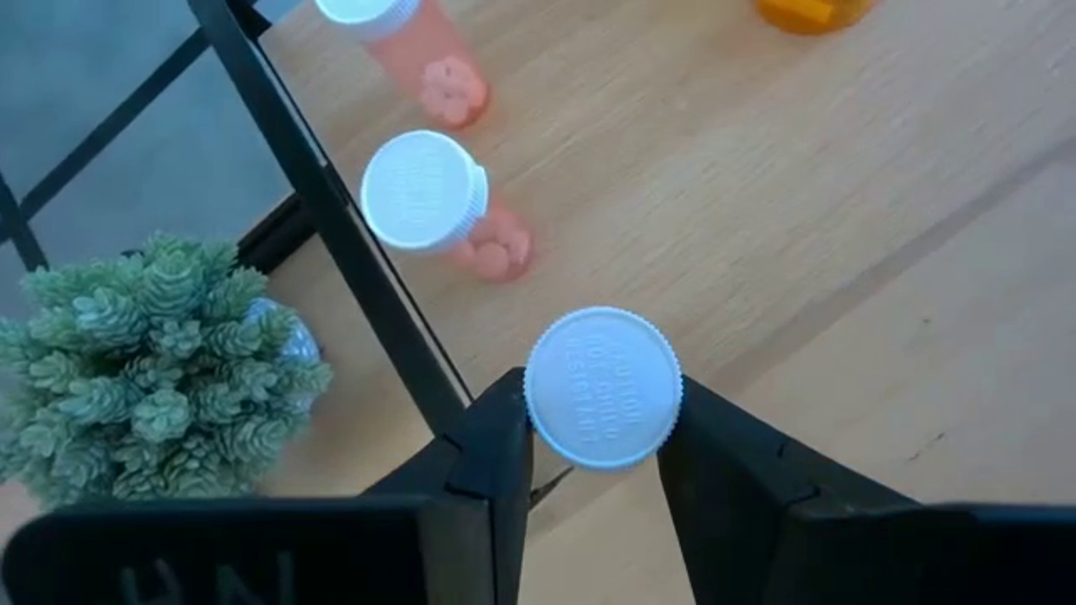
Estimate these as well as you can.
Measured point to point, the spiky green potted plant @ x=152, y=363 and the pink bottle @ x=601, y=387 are 0.235 meters apart.
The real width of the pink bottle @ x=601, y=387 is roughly 0.026 meters.
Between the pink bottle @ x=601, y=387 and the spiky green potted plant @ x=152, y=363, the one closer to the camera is the pink bottle.
